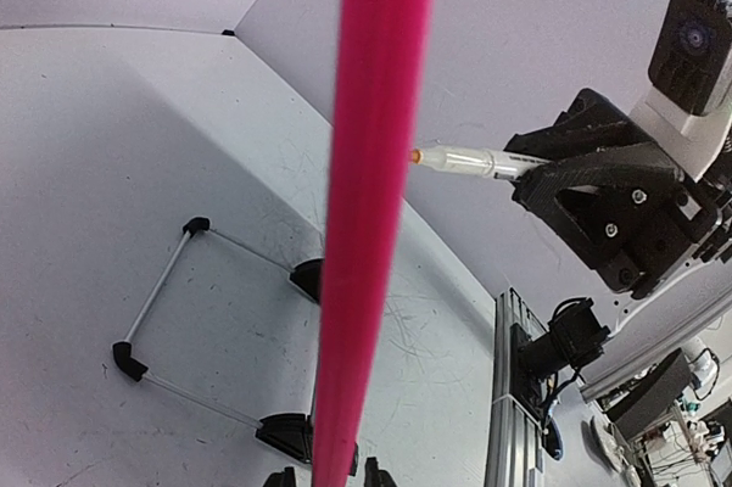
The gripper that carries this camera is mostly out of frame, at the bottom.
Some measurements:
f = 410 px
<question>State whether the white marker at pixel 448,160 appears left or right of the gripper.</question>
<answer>Right, judging by the image.</answer>
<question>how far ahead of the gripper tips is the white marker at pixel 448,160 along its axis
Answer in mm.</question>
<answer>Close to 68 millimetres.</answer>
